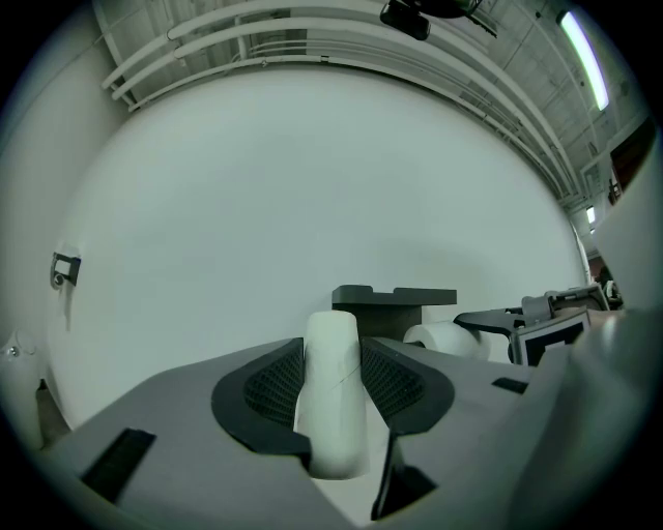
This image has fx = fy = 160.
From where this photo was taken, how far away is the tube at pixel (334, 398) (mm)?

About 79 mm.

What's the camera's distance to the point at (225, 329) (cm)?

About 22.5 cm.

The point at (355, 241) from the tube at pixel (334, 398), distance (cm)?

About 24.2 cm.

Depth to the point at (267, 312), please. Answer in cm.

About 24.0 cm.

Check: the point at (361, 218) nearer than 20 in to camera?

Yes.

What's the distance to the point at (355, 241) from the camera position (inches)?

About 11.1 in.

